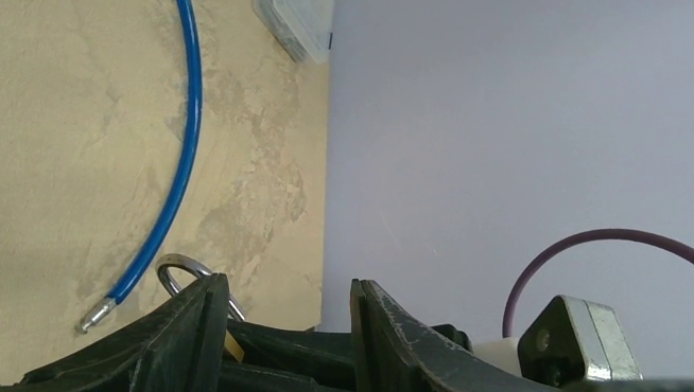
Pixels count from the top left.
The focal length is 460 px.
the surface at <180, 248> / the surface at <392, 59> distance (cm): 50.3
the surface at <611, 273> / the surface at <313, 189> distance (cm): 42.6
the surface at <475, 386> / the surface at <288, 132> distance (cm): 58.2
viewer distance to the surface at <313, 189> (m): 0.707
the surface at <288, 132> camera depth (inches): 24.8
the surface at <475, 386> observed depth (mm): 68
